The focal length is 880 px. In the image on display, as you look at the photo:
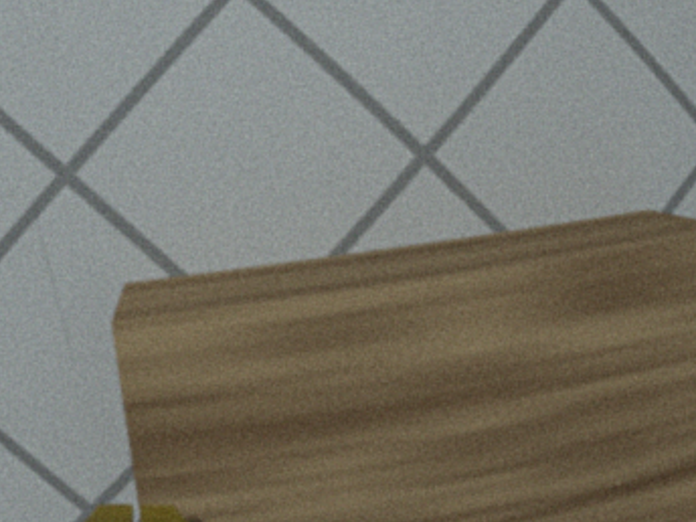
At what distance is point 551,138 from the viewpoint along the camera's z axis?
162 millimetres

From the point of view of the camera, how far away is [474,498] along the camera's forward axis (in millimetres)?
136

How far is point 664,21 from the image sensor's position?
0.164 meters

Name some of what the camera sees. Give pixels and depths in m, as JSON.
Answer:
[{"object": "block", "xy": [440, 407], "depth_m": 0.132}]

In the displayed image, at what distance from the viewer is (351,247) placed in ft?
0.518
